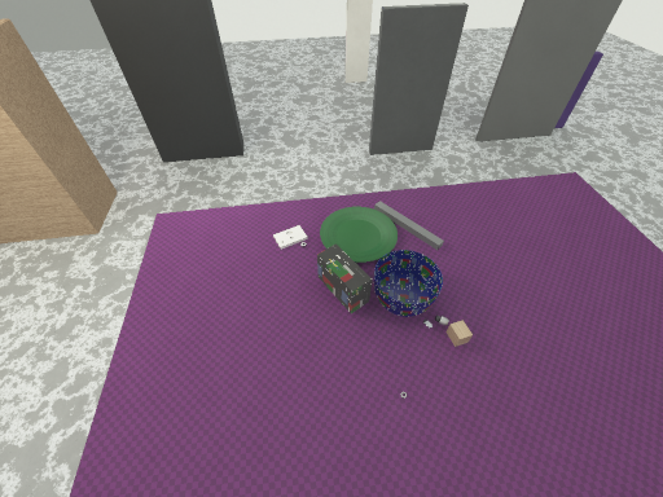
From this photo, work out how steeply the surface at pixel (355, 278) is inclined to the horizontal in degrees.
1°

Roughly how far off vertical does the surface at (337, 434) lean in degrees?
90°

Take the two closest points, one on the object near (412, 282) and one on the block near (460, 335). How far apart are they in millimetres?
68mm

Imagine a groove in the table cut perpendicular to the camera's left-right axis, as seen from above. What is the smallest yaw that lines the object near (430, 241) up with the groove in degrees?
43°

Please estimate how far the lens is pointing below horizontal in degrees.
48°

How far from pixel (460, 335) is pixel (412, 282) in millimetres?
218mm

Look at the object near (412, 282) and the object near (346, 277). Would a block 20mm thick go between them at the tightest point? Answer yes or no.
no

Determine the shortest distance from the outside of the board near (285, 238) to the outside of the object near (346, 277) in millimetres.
159mm

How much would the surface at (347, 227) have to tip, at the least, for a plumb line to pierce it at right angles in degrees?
2°

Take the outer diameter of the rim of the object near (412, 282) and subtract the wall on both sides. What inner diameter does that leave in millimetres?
185mm

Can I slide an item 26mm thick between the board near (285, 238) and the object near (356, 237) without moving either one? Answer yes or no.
yes

